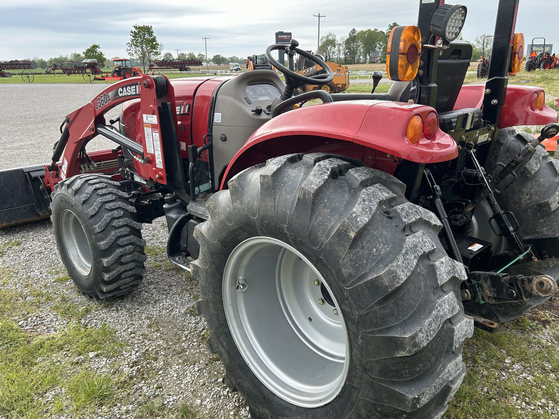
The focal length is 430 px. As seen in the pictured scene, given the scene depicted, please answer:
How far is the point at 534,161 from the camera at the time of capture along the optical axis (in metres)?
2.44

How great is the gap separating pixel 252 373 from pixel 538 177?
1.93 meters

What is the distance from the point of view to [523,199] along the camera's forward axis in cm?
244

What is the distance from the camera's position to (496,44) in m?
2.21

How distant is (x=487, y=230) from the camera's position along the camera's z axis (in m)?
2.62

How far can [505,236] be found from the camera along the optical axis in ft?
7.64

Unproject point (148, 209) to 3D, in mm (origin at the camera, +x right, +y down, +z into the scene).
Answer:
(-1145, 5, 3736)

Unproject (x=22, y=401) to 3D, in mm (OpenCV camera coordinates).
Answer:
(-1426, 1069, 2374)

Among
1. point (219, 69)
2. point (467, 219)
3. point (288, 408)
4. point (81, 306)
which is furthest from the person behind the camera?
point (219, 69)

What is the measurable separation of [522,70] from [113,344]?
31.5m

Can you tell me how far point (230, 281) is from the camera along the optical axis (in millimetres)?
2135

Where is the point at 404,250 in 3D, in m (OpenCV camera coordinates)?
(0.44, 0.14, 1.49)

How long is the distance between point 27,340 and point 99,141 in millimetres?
8876

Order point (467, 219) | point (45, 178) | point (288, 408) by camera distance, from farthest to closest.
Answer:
point (45, 178), point (467, 219), point (288, 408)

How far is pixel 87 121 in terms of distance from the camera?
3861 millimetres

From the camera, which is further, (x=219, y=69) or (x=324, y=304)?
(x=219, y=69)

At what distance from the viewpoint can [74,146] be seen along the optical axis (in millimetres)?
4021

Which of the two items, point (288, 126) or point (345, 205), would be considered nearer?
point (345, 205)

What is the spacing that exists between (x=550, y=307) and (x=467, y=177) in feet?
4.85

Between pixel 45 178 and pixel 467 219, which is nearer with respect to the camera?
pixel 467 219

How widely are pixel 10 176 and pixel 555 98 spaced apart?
15083 mm

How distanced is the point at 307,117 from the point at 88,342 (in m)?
2.16

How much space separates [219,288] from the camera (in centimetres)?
216
